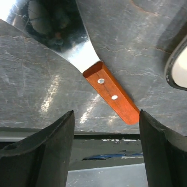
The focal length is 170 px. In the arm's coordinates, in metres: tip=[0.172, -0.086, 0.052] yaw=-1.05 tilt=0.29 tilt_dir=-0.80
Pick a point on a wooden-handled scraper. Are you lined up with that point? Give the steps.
Wooden-handled scraper: pixel (98, 78)
Going straight down, the gripper lands at: (97, 88)
Error right in the image ≈ 0.000 m
Error up in the image ≈ 0.014 m
Image right, in the arm's axes = (cos(yaw), sin(yaw)) = (cos(-1.05), sin(-1.05)) = (0.498, -0.867)
Image up, in the arm's axes = (-sin(yaw), cos(yaw)) = (0.867, 0.498)
Move = error right × image right + error up × image up = 0.000 × (0.498, -0.867) + 0.014 × (0.867, 0.498) = (0.012, 0.007) m
Goal = tip + move = (0.172, -0.086) + (0.012, 0.007) = (0.184, -0.079) m
Length of the move = √(0.012² + 0.007²) = 0.014 m
Lined up (within 0.02 m)? 0.014 < 0.02, so yes
